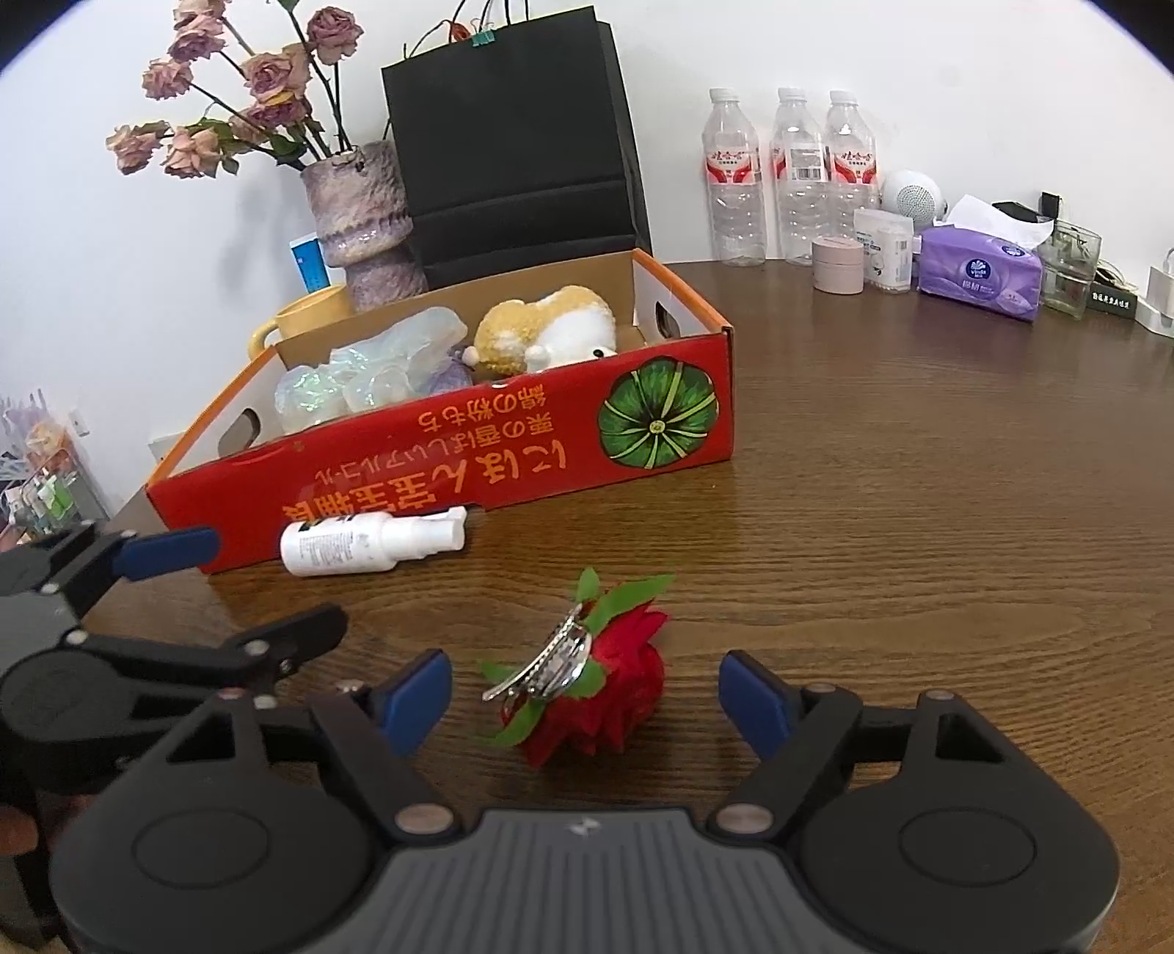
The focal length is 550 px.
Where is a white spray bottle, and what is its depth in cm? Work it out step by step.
Pixel: (370, 541)
Edge pixels: (372, 512), (376, 573)
Span in the image = √((376 - 372)² + (573 - 512)²) = 61 px
Physical span ≈ 2.9 cm
Distance = focal length · physical span / span in the image = 550 · 2.9 / 61 = 26.1 cm
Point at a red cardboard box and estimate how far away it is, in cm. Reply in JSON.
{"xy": [469, 470], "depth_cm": 26.3}
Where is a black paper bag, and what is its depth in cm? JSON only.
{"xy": [513, 139], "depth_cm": 46.0}
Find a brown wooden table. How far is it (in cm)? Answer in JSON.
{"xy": [916, 514], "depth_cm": 22.6}
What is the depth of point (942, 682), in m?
0.16
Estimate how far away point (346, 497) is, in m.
0.26
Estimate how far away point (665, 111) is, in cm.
51.0
